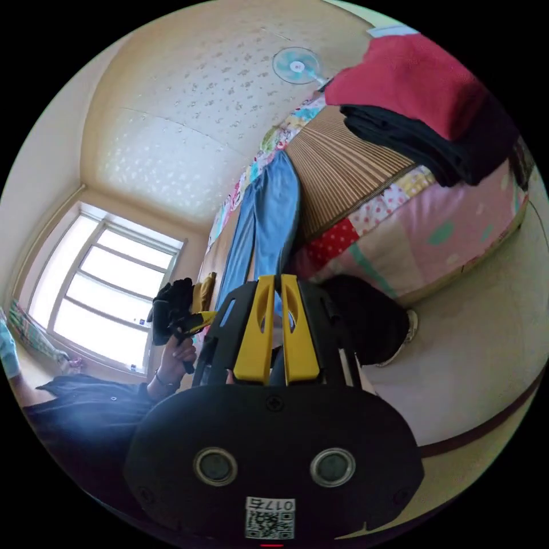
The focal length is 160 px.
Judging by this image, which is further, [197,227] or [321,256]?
[197,227]

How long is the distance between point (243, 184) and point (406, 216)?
1.46 m

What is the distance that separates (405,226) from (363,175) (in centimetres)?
14.7

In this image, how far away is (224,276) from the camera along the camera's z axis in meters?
0.76

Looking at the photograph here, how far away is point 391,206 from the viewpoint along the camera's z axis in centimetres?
20.7

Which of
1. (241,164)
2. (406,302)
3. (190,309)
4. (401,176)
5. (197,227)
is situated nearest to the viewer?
(401,176)

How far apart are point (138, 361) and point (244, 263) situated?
6.105 feet

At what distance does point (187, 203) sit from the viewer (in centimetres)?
187.7

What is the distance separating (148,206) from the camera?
1.82m

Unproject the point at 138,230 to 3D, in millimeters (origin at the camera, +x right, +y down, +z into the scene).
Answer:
(-2011, -744, 1835)

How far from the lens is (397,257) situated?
26.0 centimetres

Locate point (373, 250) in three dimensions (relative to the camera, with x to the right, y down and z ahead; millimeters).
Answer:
(181, -55, 254)

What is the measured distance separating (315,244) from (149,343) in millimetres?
1998

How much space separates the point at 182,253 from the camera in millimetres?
2041

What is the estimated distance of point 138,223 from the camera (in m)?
1.75

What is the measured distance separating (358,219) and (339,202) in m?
0.07

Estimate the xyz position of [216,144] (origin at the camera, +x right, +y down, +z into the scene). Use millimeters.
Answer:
(-593, -1435, 1273)

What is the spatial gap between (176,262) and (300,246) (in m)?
2.09

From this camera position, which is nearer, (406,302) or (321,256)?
(321,256)

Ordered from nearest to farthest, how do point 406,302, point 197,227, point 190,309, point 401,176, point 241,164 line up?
point 401,176, point 406,302, point 190,309, point 241,164, point 197,227

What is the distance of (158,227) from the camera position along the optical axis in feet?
6.34

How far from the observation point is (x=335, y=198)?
311mm

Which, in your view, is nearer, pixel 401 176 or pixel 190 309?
pixel 401 176
